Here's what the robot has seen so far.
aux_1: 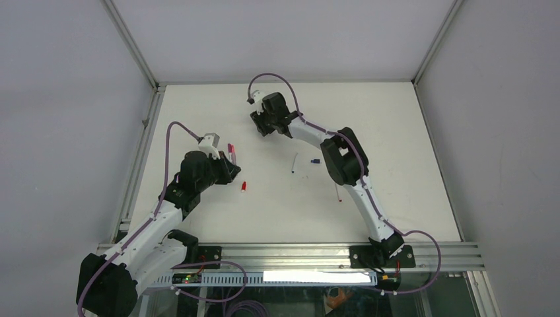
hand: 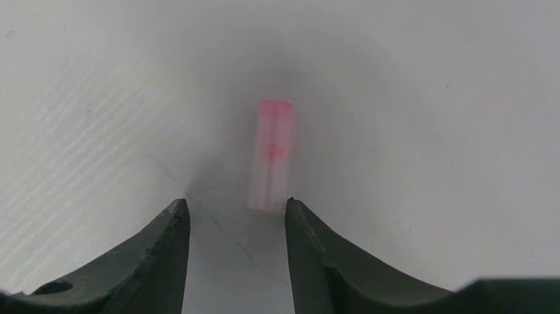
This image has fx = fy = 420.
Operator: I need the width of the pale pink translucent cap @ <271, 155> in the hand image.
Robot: 0.5 inches
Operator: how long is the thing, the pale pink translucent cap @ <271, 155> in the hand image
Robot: Roughly 1.6 inches.
